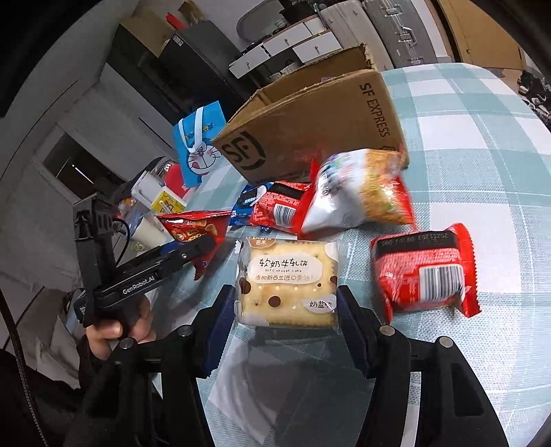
Measured from the camera, the farther of the nougat cracker pack near (288,282) and the red wrapped pack near (279,208) is the red wrapped pack.
As the crow flies, the red wrapped pack near (279,208) to the nougat cracker pack near (288,282) is 0.111 m.
The actual distance between the spot at (335,75) and the spot at (321,78) is close to 0.025 m.
